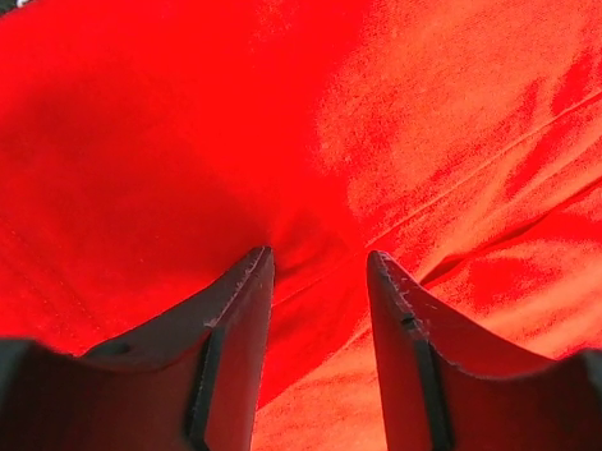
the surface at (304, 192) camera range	5.8 in
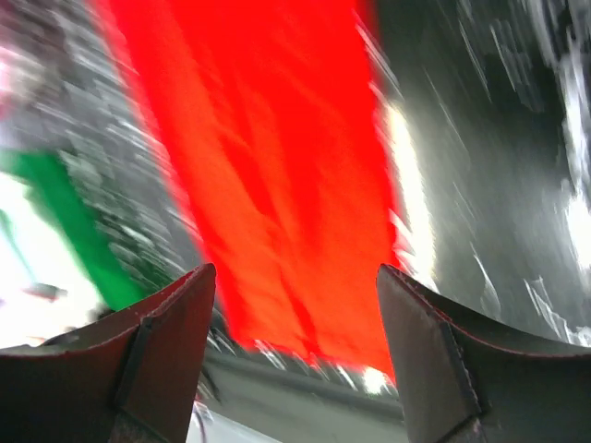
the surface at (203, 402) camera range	24.2 in
